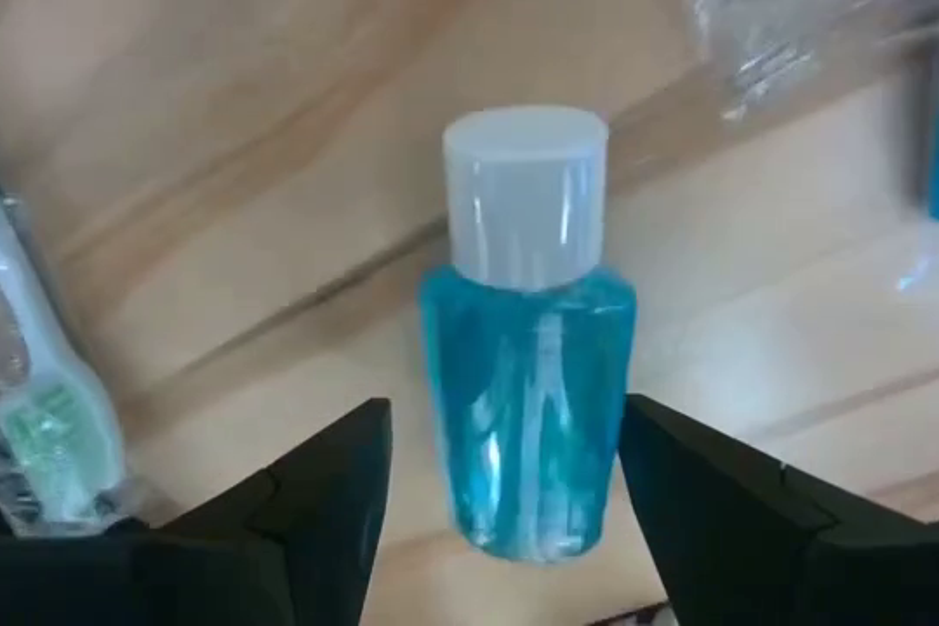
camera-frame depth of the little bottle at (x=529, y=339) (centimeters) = 8.6
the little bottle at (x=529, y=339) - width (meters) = 0.035
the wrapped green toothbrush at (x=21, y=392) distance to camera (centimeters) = 10.8
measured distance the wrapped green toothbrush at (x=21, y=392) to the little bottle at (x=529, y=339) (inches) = 3.9
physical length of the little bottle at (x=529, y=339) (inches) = 3.1
